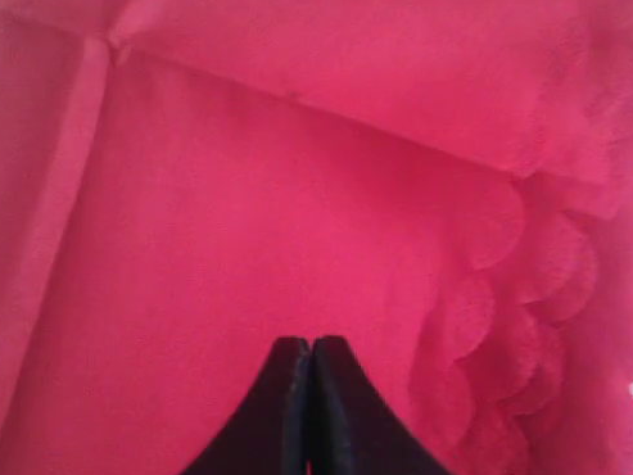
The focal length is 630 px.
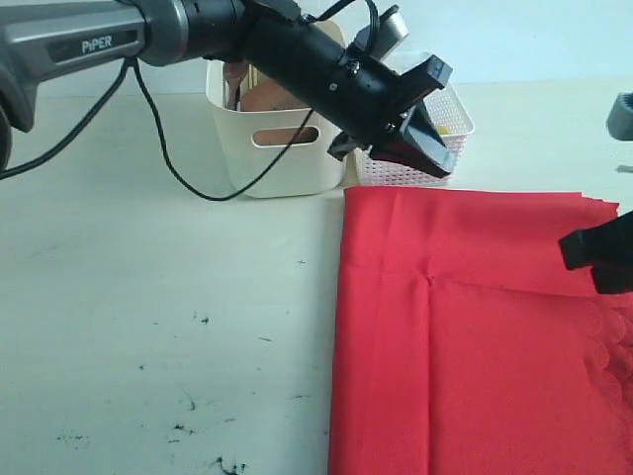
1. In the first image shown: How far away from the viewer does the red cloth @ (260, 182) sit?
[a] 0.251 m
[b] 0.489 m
a
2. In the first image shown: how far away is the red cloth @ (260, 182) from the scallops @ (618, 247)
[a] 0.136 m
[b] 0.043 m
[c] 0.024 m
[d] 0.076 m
a
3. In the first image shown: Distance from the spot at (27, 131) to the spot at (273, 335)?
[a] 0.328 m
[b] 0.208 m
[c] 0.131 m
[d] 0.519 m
c
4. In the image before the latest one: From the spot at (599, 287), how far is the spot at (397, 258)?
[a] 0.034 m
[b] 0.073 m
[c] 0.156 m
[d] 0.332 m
b
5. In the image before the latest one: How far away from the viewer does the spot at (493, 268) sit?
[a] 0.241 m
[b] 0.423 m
a
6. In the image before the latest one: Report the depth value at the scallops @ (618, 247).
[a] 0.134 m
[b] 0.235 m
b
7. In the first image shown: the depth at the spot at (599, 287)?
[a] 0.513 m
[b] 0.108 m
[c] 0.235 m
c
